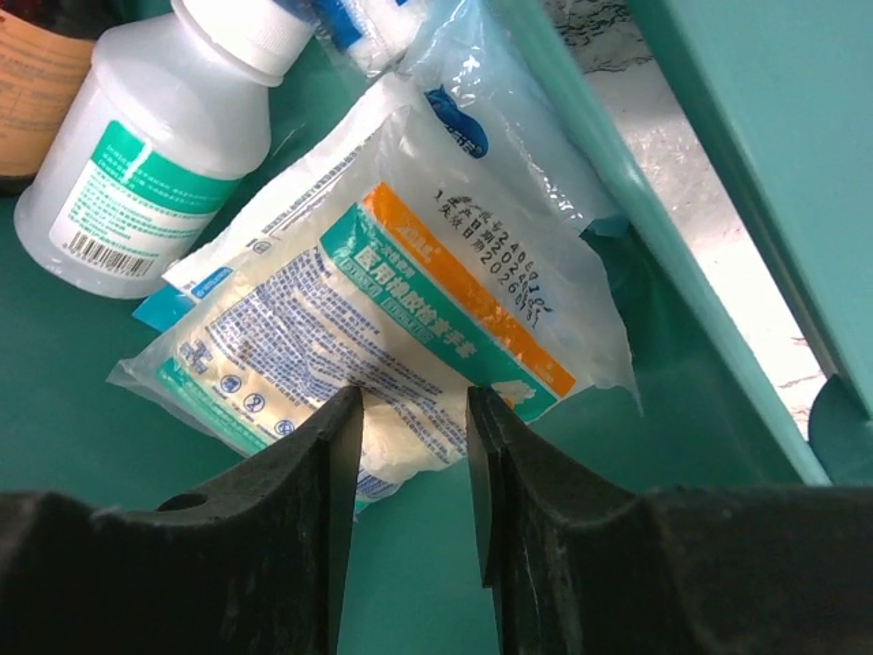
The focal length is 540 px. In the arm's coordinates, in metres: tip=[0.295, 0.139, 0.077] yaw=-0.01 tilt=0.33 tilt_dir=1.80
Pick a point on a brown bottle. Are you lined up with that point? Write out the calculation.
Brown bottle: at (47, 34)
Spot straight below the gripper: (414, 395)
Gap right in the image: about -0.087 m
Gap up in the image: about 0.087 m
Image right, in the arm's axes = (cos(yaw), sin(yaw)) = (cos(-0.01), sin(-0.01)) = (1.000, -0.010)
Image up, in the arm's axes = (-sin(yaw), cos(yaw)) = (0.010, 1.000)
Move = gap right * image right + gap up * image up = -0.087 * (1.000, -0.010) + 0.087 * (0.010, 1.000) = (-0.086, 0.088) m
New position = tip + move = (0.295, 0.139) + (-0.086, 0.088) = (0.209, 0.227) m
Distance to move = sqrt((-0.086)^2 + 0.088^2) = 0.123 m
Lined up (within 0.02 m)? 0.123 >= 0.02, so no
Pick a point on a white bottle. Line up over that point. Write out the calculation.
White bottle: at (165, 128)
Spot straight below the gripper: (414, 395)
Gap right in the image: about -0.061 m
Gap up in the image: about 0.067 m
Image right, in the arm's axes = (cos(yaw), sin(yaw)) = (cos(-0.01), sin(-0.01)) = (1.000, -0.010)
Image up, in the arm's axes = (-sin(yaw), cos(yaw)) = (0.010, 1.000)
Move = gap right * image right + gap up * image up = -0.061 * (1.000, -0.010) + 0.067 * (0.010, 1.000) = (-0.060, 0.068) m
New position = tip + move = (0.295, 0.139) + (-0.060, 0.068) = (0.235, 0.207) m
Distance to move = sqrt((-0.060)^2 + 0.068^2) = 0.091 m
Lined up before the move (within 0.02 m)? 0.091 >= 0.02, so no
